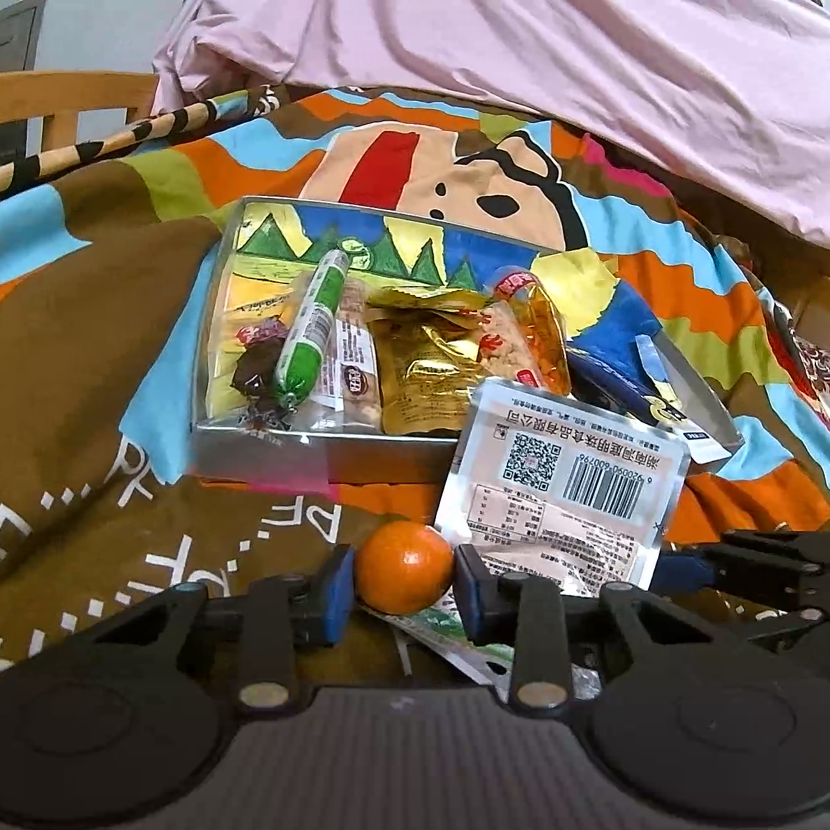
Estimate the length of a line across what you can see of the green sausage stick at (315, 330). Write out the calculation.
Actual span ~ 1.7 cm
Endpoints: (294, 322), (331, 336)
Span in pixels = sqrt((331 - 294)**2 + (336 - 322)**2) = 40 px
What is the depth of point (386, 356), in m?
0.235
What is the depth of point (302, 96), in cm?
57.9
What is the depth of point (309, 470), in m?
0.185
